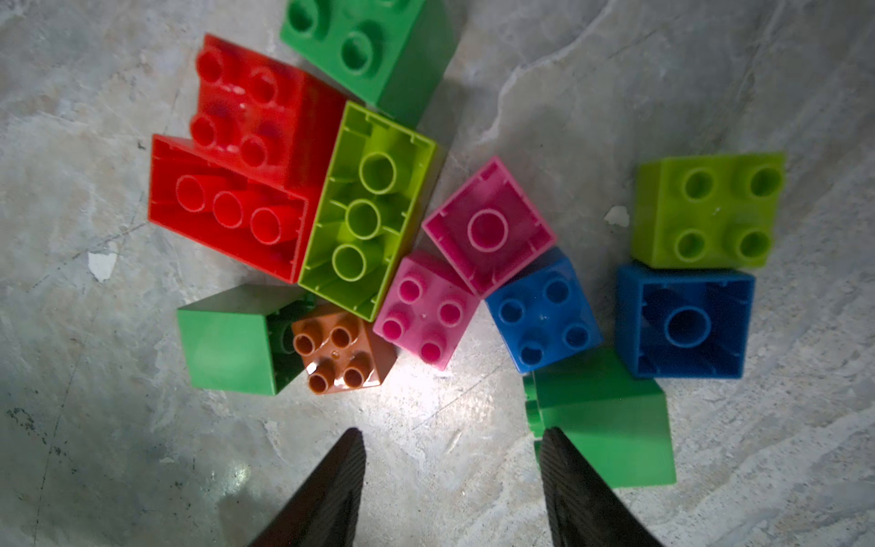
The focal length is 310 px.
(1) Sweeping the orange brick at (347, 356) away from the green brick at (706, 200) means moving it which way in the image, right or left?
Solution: left
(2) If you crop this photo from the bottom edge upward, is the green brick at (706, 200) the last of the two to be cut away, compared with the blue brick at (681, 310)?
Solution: yes
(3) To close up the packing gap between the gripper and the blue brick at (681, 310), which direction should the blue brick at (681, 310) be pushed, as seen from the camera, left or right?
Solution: left
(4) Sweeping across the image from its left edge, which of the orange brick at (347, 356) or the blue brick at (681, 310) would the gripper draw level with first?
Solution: the orange brick
